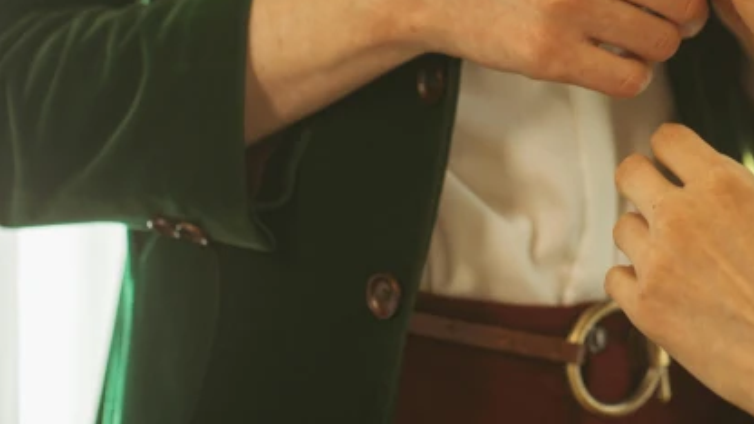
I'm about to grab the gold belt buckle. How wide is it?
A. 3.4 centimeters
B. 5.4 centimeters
B
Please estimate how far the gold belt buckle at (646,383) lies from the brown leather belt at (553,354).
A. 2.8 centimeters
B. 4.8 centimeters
B
